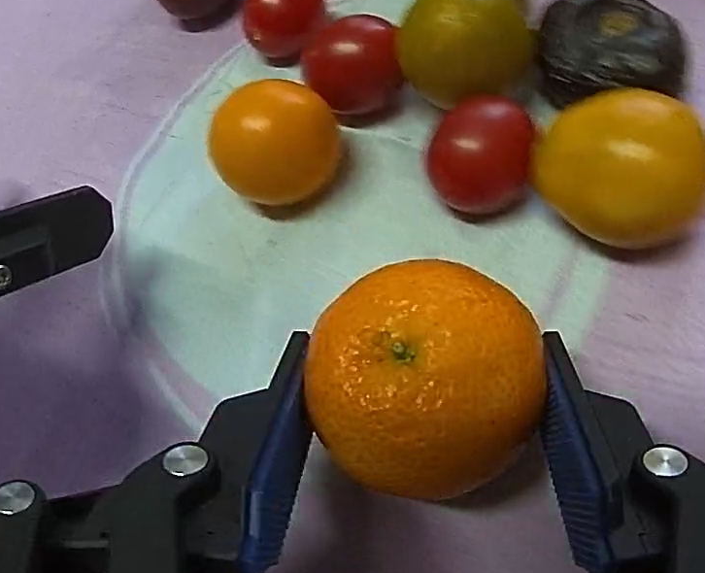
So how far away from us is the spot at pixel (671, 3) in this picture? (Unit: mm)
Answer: 163 mm
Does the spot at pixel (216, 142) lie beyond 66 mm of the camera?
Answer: yes
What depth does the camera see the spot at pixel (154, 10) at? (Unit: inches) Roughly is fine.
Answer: 10 in
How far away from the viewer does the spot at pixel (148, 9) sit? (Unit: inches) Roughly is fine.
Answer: 10 in
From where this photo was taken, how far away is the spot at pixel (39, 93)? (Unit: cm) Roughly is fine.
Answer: 24 cm
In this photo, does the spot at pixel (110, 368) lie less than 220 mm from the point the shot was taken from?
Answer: yes
